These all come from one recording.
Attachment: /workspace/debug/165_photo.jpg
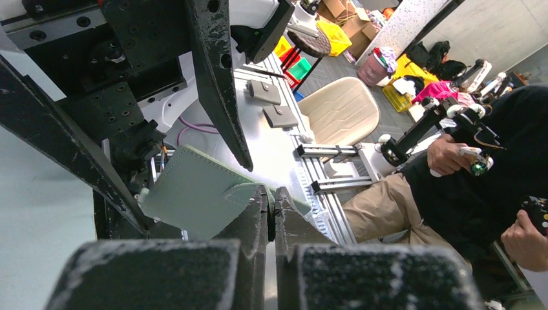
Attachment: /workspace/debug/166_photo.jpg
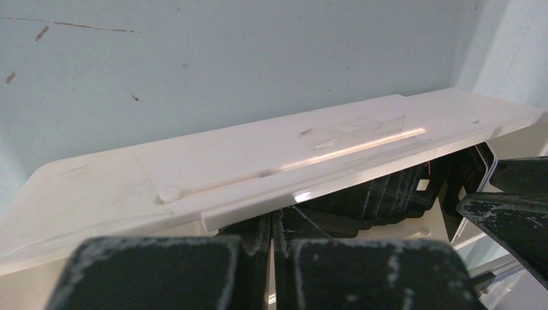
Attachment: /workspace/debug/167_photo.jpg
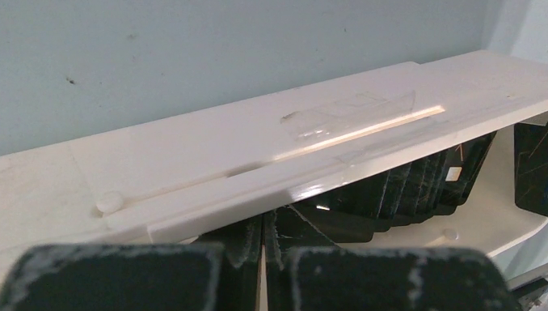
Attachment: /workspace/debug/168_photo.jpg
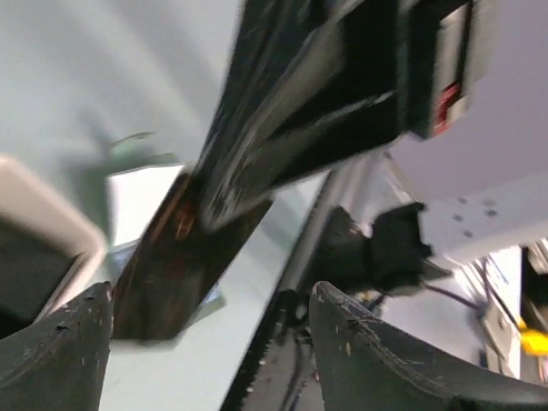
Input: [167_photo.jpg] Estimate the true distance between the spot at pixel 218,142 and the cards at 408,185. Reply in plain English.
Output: Straight line: 0.3 ft.
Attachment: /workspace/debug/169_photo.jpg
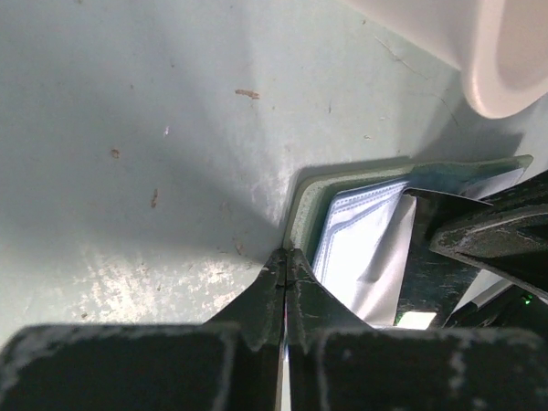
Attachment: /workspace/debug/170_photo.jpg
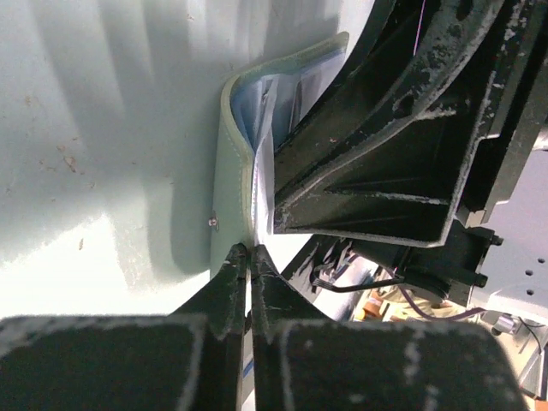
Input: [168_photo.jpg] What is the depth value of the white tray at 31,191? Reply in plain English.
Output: Maybe 1.0 ft.
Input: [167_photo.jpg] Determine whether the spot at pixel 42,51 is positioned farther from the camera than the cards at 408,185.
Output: No
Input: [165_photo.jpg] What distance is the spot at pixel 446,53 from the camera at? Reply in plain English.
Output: The spot at pixel 446,53 sits about 13.4 ft away.
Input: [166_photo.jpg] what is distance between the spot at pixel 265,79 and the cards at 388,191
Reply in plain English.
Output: Just about 0.3 ft.
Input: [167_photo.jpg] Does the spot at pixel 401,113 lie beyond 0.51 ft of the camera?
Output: No
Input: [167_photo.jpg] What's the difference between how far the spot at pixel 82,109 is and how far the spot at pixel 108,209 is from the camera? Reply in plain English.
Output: Looks like 0.1 ft.
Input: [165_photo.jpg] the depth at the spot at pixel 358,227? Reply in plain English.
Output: About 2.7 ft.
